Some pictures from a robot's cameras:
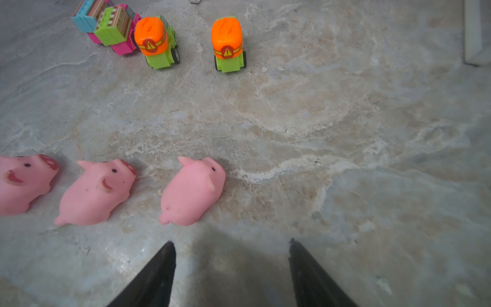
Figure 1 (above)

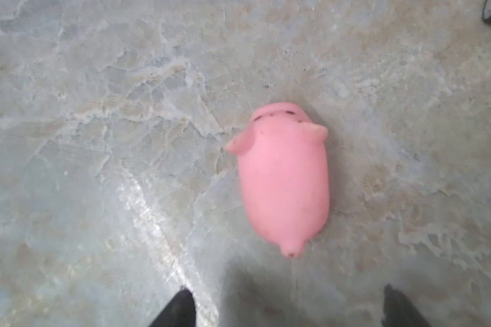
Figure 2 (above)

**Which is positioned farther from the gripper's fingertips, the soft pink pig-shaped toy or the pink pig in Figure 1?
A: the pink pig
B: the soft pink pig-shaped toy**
A

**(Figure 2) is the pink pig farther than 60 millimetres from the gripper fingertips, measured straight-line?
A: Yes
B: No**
B

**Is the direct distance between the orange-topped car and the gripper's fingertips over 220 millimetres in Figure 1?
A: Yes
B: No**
B

